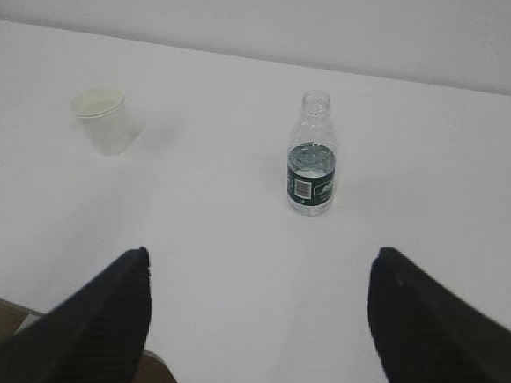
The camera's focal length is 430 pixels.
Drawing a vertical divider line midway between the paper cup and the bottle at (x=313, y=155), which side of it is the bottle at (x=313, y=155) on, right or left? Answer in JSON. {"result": "right"}
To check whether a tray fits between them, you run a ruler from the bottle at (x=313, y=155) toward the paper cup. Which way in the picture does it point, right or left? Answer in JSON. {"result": "left"}
